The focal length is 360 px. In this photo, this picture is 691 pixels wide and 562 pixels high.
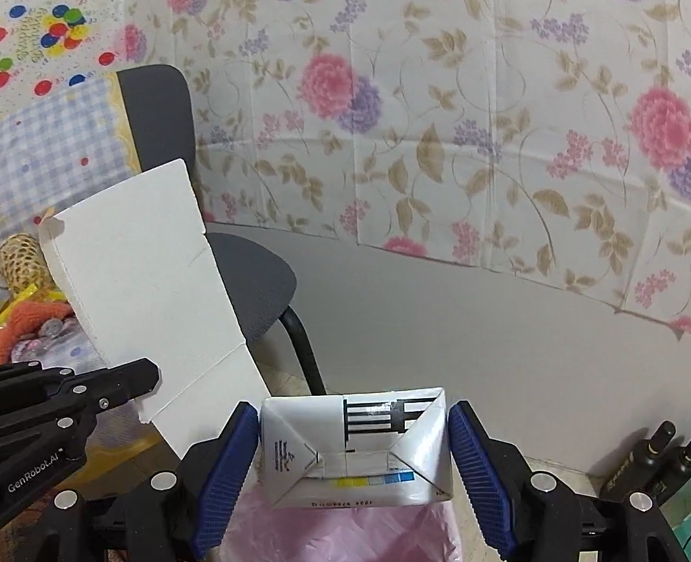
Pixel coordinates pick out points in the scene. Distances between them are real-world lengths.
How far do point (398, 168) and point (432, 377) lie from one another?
39.9 centimetres

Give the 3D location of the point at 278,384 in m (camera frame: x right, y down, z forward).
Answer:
(-0.175, 0.265, 0.898)

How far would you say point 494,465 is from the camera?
0.074 metres

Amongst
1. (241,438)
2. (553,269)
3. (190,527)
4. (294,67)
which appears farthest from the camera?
(294,67)

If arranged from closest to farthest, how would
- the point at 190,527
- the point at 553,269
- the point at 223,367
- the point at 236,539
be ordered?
1. the point at 190,527
2. the point at 223,367
3. the point at 236,539
4. the point at 553,269

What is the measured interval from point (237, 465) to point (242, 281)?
33.6cm

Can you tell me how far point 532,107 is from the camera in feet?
1.267

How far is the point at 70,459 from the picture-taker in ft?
0.300

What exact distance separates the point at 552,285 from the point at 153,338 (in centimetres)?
51.2

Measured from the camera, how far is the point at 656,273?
373 mm

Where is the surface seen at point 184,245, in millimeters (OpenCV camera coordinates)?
(-91, -21, 190)

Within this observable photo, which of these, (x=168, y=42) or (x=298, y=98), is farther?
(x=168, y=42)

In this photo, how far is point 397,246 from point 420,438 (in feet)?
1.652

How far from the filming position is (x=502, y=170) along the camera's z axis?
44.8 cm

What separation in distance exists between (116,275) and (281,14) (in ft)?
1.845

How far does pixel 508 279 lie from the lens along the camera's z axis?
0.513 metres

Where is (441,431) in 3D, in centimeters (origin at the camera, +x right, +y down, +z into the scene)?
(3.1, 4.8, 10.5)

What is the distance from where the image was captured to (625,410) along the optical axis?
474 millimetres

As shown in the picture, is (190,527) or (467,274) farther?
(467,274)

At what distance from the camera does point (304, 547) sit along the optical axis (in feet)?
1.436

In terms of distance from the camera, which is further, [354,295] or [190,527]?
[354,295]

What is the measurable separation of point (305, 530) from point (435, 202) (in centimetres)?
52.9

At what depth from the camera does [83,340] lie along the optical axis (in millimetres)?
326
